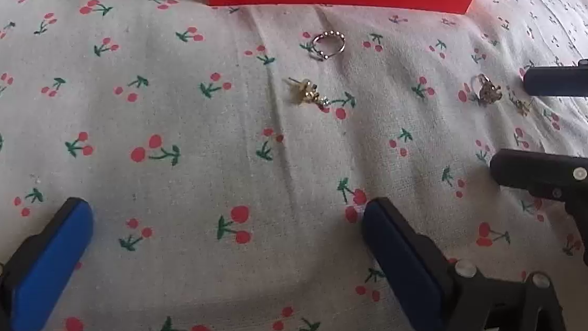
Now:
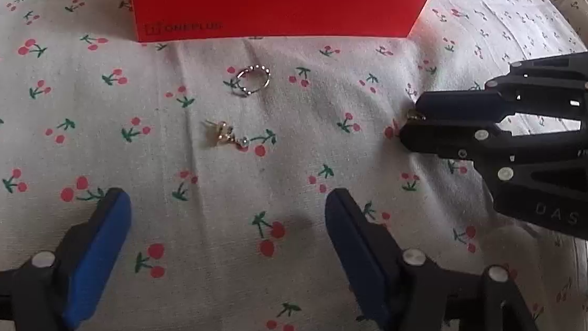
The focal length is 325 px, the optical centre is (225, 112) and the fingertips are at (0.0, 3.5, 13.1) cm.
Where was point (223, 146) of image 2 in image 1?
[307, 105]
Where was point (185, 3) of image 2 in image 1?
out of view
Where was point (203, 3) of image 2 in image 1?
out of view
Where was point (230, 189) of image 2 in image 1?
[316, 150]
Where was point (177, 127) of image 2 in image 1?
[259, 83]
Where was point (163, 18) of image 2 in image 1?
out of view
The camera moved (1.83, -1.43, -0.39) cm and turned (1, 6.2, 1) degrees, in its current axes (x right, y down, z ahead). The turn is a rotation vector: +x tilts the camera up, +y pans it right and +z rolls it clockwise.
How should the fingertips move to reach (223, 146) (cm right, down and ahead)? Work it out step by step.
In image 1: (307, 105)
Lens distortion: small
Without the rotation = (307, 105) rotated by (-1, -6.2, -1) degrees = (270, 110)
Shift in x = 270 - 223 = 47 px
Pixels from centre = 270 - 225 = 45 px
Depth = (focal length * move right - pixels from centre * move ahead) / shift = (325 * 1.83 - 45 * (-0.39)) / 47 = (594.75 - (-17.55)) / 47 = 612.3 / 47 = 13.0 cm
Right of the camera = (x - centre x) * depth / focal length = (223 - 225) * 13.0 / 325 = -0.1 cm
Down from the camera = (y - centre y) * depth / focal length = (146 - 112) * 13.0 / 325 = 1.4 cm
Offset = (right, down, depth) - fingertips = (-0.1, 1.4, 13.0) - (0.0, 3.5, 13.1) = (-0.1, -2.1, -0.1) cm
Between the fingers? no
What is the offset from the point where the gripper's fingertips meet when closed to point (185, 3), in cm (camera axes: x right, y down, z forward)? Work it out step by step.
In image 1: out of view, so can't triangulate
Depth: about 14.4 cm
Right of the camera: about -1.9 cm
Down from the camera: about -5.0 cm
Offset = (right, down, depth) - fingertips = (-1.9, -5.0, 14.4) - (0.0, 3.5, 13.1) = (-1.9, -8.5, 1.3) cm
Between the fingers? no
